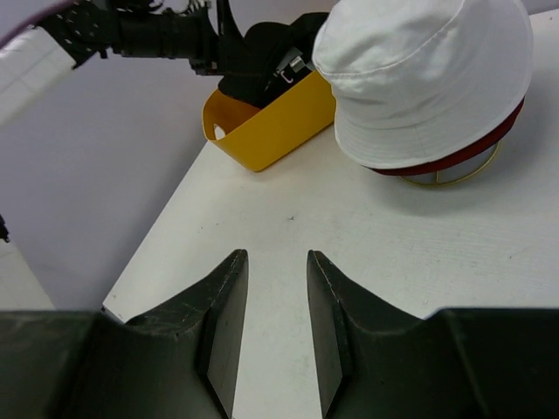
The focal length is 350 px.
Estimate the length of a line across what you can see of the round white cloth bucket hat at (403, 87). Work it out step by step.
Actual size ≈ 19.5 cm
Endpoints: (331, 87), (528, 87)
Size in pixels = 528 - 331 = 197 px
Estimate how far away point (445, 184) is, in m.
0.442
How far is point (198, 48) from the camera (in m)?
0.452
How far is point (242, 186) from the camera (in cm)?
69.7
